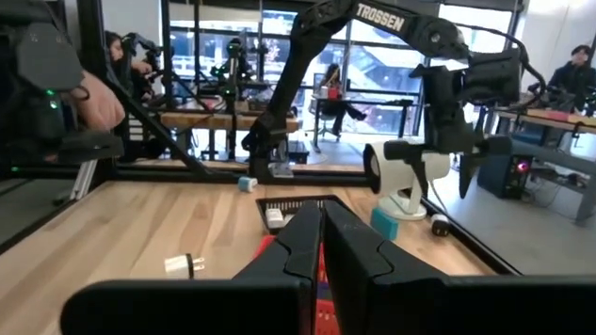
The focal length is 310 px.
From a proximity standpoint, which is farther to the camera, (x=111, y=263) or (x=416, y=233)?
(x=416, y=233)

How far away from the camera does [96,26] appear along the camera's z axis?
24.59 inches

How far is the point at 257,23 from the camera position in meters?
3.983

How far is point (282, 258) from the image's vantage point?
66 millimetres

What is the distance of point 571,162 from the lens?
8.699 feet

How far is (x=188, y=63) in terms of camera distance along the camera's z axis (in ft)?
11.242

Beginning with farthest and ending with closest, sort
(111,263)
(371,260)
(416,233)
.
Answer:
1. (416,233)
2. (111,263)
3. (371,260)

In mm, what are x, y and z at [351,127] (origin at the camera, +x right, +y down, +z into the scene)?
(729, -544, 4178)

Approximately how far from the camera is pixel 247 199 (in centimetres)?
67.3

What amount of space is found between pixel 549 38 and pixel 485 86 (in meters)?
4.637

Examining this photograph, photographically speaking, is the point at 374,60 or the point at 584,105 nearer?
the point at 584,105

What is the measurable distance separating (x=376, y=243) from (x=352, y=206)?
24.28 inches

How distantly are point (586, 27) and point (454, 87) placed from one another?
4488 millimetres

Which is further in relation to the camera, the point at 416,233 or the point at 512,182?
the point at 512,182

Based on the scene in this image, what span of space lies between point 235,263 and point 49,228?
32.5 centimetres

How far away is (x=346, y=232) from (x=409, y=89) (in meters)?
4.674

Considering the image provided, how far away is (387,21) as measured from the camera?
0.500 metres

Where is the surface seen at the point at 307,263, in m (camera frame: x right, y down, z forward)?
(0.002, 0.020, 0.064)

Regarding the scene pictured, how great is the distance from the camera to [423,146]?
520mm

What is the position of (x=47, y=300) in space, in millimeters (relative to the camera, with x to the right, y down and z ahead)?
(-292, 155, 354)

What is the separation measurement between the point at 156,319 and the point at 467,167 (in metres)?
0.532

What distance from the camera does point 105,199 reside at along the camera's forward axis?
617 mm

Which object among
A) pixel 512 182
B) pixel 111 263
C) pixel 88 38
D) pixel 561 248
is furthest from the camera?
pixel 512 182
